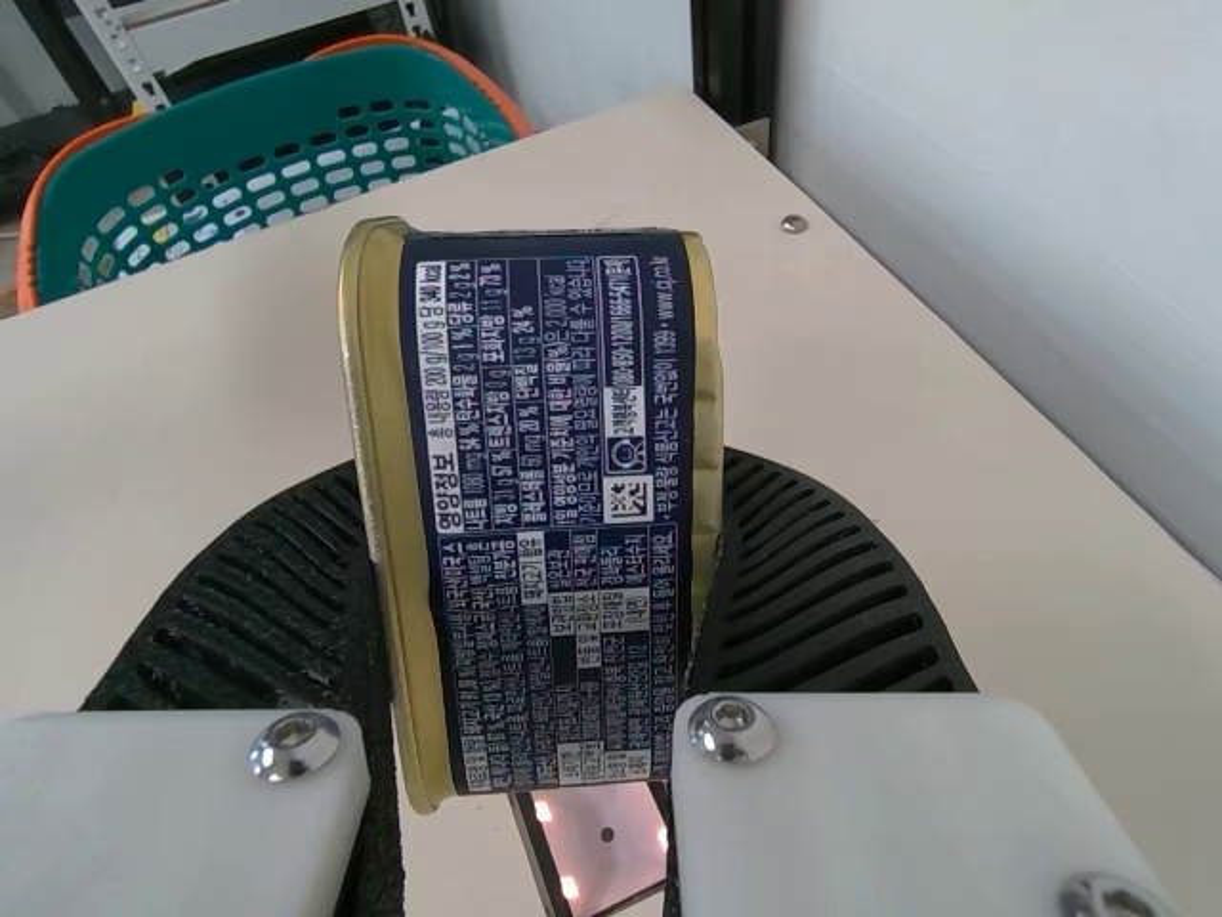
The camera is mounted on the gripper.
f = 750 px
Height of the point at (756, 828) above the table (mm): 202
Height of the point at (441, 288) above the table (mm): 207
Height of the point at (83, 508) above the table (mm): 0
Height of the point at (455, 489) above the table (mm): 188
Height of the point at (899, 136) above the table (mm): 29
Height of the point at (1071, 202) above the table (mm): 54
